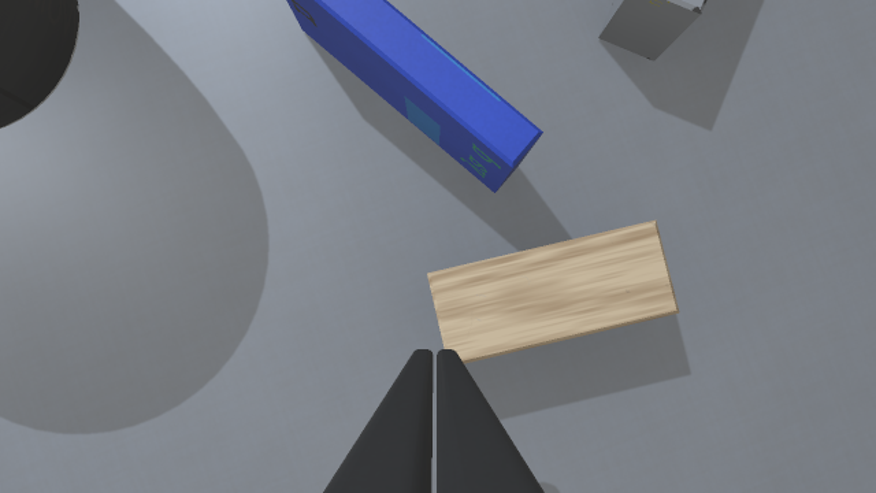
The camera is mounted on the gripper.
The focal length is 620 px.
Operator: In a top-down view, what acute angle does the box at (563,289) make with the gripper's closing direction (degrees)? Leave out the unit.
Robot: 13
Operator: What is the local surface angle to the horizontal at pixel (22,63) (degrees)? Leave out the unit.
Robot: 78
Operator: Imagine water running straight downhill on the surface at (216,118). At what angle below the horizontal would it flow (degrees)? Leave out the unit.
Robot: 0
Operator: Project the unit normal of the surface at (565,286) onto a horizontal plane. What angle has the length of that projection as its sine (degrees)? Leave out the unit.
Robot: 0
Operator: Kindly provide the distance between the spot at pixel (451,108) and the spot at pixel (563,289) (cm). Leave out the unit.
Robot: 4.5
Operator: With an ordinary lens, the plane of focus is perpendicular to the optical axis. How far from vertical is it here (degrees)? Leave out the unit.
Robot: 87
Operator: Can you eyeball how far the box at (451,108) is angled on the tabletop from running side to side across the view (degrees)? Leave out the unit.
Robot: 41
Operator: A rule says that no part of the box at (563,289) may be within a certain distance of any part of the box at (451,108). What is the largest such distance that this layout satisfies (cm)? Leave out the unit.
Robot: 1.6
